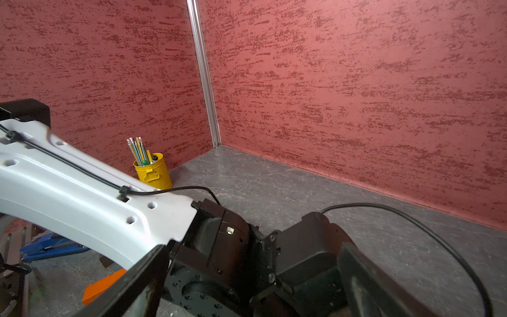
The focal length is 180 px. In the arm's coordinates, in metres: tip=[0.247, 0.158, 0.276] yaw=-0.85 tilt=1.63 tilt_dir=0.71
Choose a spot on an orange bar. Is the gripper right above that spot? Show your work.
Orange bar: at (92, 288)
Spot straight below the gripper: below the picture
Error right in the picture ~ -0.334 m
Error up in the picture ~ 0.153 m
Picture right, in the arm's axes = (cos(yaw), sin(yaw)) = (cos(-0.85), sin(-0.85)) = (0.660, -0.751)
Picture up, in the arm's axes = (-sin(yaw), cos(yaw)) = (0.751, 0.660)
Move = error right * picture right + error up * picture up = -0.334 * (0.660, -0.751) + 0.153 * (0.751, 0.660) = (-0.106, 0.352) m
New position = tip + move = (0.247, 0.158) + (-0.106, 0.352) = (0.141, 0.510) m
Distance to move = sqrt((-0.106)**2 + 0.352**2) = 0.368 m
Lined up (within 0.02 m)? 0.368 >= 0.02, so no
